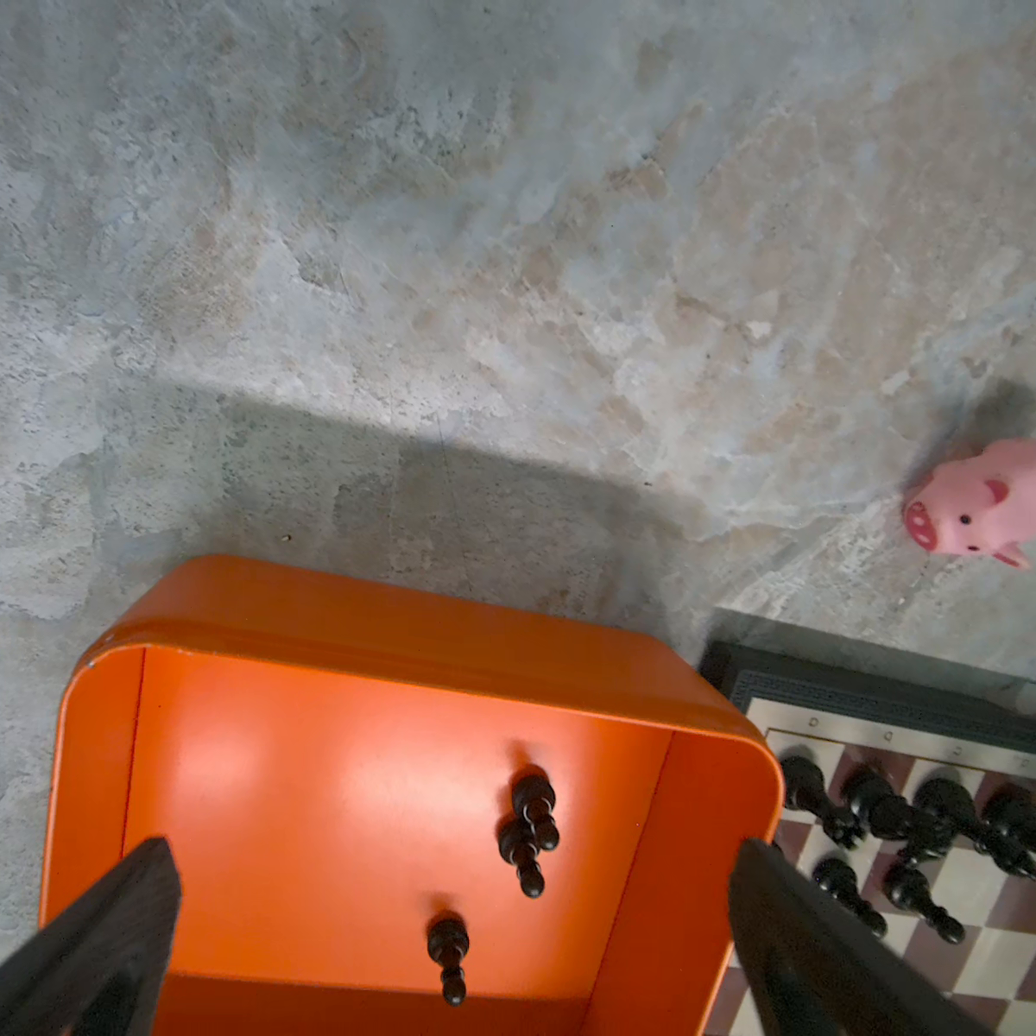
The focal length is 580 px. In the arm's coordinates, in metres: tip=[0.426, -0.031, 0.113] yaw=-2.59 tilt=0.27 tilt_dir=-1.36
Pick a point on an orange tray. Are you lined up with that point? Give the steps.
Orange tray: at (305, 721)
Where the gripper would land: (417, 625)
Gap right in the picture ~ -0.038 m
Gap up in the picture ~ -0.029 m
Picture right, in the arm's axes = (cos(yaw), sin(yaw)) = (cos(-2.59), sin(-2.59)) = (-0.852, -0.524)
Picture up, in the arm's axes = (-sin(yaw), cos(yaw)) = (0.524, -0.852)
Move = gap right * picture right + gap up * picture up = -0.038 * (-0.852, -0.524) + (-0.029) * (0.524, -0.852) = (0.017, 0.045) m
Goal = tip + move = (0.426, -0.031) + (0.017, 0.045) = (0.443, 0.014) m
Length of the move = sqrt(0.017**2 + 0.045**2) = 0.048 m
Lined up (within 0.02 m)? 0.048 >= 0.02, so no
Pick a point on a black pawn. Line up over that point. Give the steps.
Black pawn: at (904, 882)
Where the gripper would land: (417, 625)
Gap right in the picture ~ 0.182 m
Gap up in the picture ~ -0.097 m
Picture right, in the arm's axes = (cos(yaw), sin(yaw)) = (cos(-2.59), sin(-2.59)) = (-0.852, -0.524)
Picture up, in the arm's axes = (-sin(yaw), cos(yaw)) = (0.524, -0.852)
Move = gap right * picture right + gap up * picture up = 0.182 * (-0.852, -0.524) + (-0.097) * (0.524, -0.852) = (-0.206, -0.013) m
Goal = tip + move = (0.426, -0.031) + (-0.206, -0.013) = (0.220, -0.044) m
Length of the move = sqrt((-0.206)**2 + (-0.013)**2) = 0.206 m
Lined up already (within 0.02 m)? 0.206 >= 0.02, so no
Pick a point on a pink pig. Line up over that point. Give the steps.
Pink pig: at (995, 498)
Where the gripper would land: (417, 625)
Gap right in the picture ~ 0.181 m
Gap up in the picture ~ 0.042 m
Picture right, in the arm's axes = (cos(yaw), sin(yaw)) = (cos(-2.59), sin(-2.59)) = (-0.852, -0.524)
Picture up, in the arm's axes = (-sin(yaw), cos(yaw)) = (0.524, -0.852)
Move = gap right * picture right + gap up * picture up = 0.181 * (-0.852, -0.524) + 0.042 * (0.524, -0.852) = (-0.132, -0.131) m
Goal = tip + move = (0.426, -0.031) + (-0.132, -0.131) = (0.294, -0.162) m
Length of the move = sqrt((-0.132)**2 + (-0.131)**2) = 0.186 m
Lined up already (within 0.02 m)? 0.186 >= 0.02, so no
